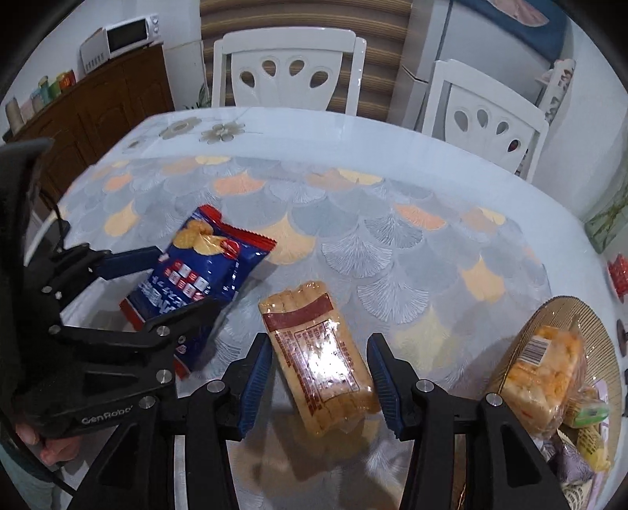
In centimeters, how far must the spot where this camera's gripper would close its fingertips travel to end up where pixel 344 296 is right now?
4.8

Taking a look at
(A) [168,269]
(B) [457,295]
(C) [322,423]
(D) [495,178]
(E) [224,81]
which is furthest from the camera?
(E) [224,81]

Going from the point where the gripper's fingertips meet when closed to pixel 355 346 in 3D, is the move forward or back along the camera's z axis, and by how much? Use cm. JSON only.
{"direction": "back", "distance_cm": 2.9}

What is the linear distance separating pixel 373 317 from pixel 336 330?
64 mm

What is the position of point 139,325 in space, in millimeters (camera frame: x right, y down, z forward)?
(-124, 36, 135)

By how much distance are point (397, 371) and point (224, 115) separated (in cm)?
43.4

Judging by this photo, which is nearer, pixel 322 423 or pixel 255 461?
pixel 322 423

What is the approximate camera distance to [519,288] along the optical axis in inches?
7.22

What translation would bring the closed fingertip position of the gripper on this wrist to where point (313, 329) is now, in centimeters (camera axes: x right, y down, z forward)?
(-0.1, -1.3, -2.7)

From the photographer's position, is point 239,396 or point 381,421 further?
point 381,421

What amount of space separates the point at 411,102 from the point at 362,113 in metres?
0.61

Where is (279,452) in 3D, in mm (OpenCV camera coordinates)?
(-20, 103, 112)

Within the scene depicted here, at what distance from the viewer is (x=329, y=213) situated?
197 mm

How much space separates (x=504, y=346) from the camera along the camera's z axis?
149 mm

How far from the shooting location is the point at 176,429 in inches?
2.33

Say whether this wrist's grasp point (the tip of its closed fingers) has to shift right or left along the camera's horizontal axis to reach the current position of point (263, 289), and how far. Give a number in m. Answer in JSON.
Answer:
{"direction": "left", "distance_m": 0.036}

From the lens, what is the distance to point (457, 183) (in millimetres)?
239

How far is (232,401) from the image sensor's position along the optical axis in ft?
0.23

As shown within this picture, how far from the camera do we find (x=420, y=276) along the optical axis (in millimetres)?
176

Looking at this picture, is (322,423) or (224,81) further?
(224,81)

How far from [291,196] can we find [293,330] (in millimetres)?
137

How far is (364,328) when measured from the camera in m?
0.15

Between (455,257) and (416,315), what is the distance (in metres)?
0.08

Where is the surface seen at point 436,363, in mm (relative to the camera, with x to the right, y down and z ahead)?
(83, 60, 142)

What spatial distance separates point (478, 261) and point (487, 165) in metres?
0.21

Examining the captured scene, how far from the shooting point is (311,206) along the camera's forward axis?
0.20 m

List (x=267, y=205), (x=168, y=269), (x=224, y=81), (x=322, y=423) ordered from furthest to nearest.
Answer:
(x=224, y=81) > (x=267, y=205) > (x=168, y=269) > (x=322, y=423)
